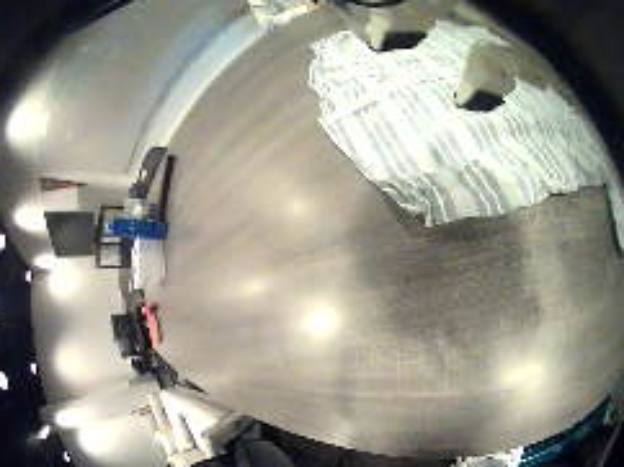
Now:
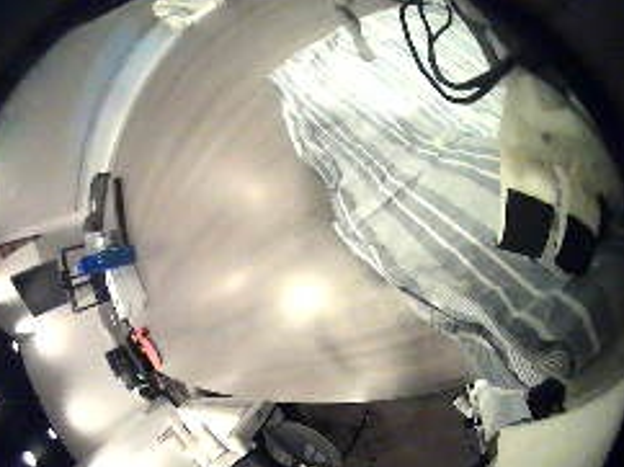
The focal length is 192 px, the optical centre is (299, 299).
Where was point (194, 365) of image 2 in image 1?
[190, 355]
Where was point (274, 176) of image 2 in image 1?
[321, 192]
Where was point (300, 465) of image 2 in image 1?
out of view
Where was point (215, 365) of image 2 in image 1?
[209, 361]
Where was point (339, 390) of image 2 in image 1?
[323, 428]
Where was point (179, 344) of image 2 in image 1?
[181, 330]
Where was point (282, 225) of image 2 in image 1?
[315, 243]
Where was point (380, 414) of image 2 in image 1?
[359, 460]
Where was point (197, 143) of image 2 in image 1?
[255, 142]
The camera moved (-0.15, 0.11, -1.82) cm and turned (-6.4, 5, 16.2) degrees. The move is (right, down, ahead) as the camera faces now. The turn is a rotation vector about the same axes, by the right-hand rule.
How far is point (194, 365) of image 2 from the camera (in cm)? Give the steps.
Same point in image 1: (190, 355)
Lens distortion: too large to triangulate
Depth ≈ 58.0 cm
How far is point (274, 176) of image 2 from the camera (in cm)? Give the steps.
Same point in image 1: (321, 192)
Lens distortion: too large to triangulate
Depth ≈ 25.4 cm
